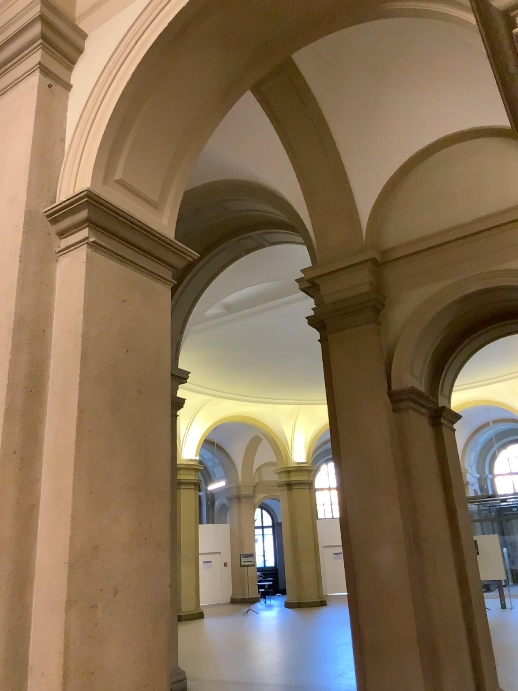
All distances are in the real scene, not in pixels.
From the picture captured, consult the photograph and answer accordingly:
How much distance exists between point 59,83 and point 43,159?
0.41 metres

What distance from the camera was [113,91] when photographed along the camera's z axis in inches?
102

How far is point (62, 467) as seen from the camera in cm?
218

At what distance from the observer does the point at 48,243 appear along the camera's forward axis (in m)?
2.47

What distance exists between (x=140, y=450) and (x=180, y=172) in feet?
4.73

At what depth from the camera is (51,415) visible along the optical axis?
87.9 inches

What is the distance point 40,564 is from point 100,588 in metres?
0.23

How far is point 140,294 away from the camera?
268 cm

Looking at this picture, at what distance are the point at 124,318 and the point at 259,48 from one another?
1477 millimetres

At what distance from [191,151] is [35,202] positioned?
88 cm

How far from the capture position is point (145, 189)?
283 centimetres

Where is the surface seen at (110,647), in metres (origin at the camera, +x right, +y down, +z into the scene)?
(-0.53, 1.11, 2.07)

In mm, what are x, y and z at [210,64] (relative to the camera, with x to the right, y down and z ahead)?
(-230, -1327, 2787)

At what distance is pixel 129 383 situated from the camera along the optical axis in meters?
2.49

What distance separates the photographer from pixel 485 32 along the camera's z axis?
1746mm

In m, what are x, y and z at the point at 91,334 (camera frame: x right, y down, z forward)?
(-0.69, -0.01, 2.38)

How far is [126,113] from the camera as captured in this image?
2.68 m
